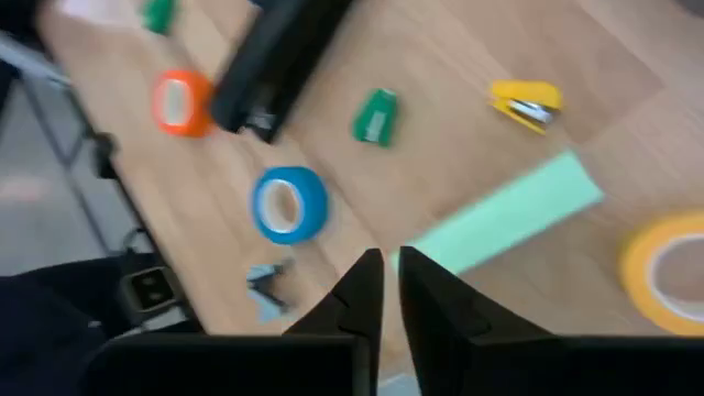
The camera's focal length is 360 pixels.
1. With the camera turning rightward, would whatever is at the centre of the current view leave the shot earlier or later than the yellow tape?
Earlier.
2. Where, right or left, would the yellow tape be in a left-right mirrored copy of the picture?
Left.
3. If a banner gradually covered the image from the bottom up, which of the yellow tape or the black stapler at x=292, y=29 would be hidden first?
The yellow tape.
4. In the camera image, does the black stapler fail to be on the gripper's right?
Yes.
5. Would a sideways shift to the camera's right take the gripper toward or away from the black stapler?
Away from.
